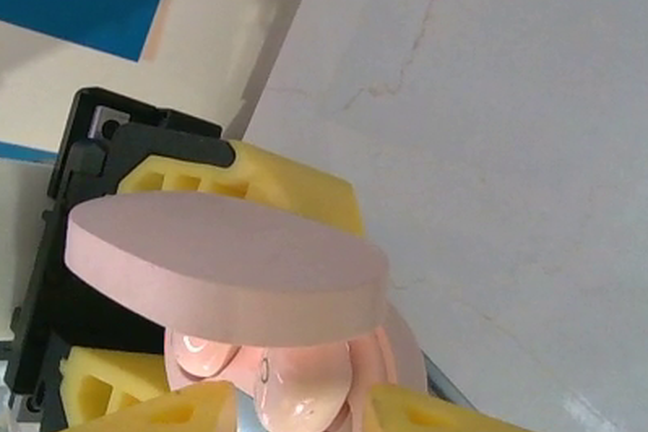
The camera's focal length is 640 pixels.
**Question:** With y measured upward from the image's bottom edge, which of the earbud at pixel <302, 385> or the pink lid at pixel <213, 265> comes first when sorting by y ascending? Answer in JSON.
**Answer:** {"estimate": "the earbud"}

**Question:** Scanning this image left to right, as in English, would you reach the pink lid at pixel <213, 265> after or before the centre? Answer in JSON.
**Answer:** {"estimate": "before"}

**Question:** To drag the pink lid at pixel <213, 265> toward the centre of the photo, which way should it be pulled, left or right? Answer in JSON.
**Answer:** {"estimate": "right"}

